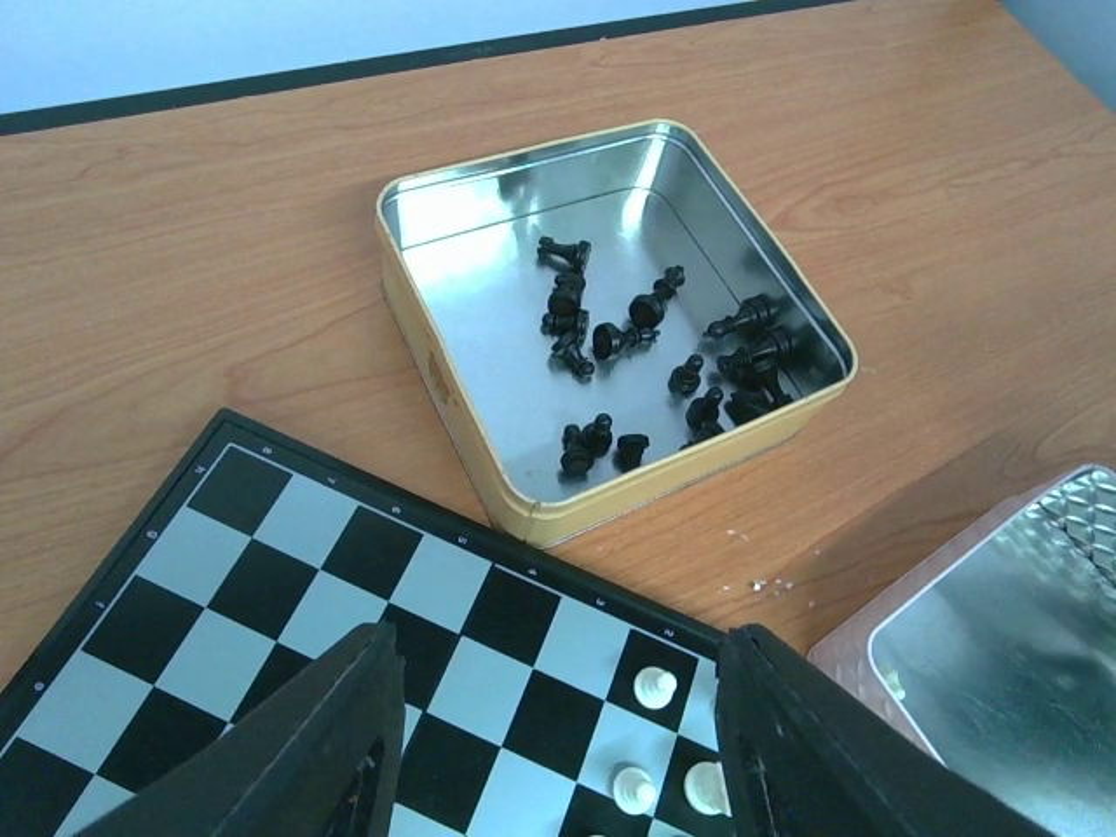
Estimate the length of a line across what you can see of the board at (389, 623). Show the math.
Actual size ≈ 25.4 cm
Edges: (58, 623), (698, 623)
Size in the image = 698 - 58 = 640 px
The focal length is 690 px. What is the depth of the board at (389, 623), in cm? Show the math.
Depth = focal length · actual size / size in the image = 690 · 25.4 / 640 = 27.4 cm
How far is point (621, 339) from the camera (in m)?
0.351
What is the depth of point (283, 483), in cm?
29.4
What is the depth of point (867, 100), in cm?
50.4
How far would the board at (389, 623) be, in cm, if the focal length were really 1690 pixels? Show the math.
Depth = focal length · actual size / size in the image = 1690 · 25.4 / 640 = 67.1 cm
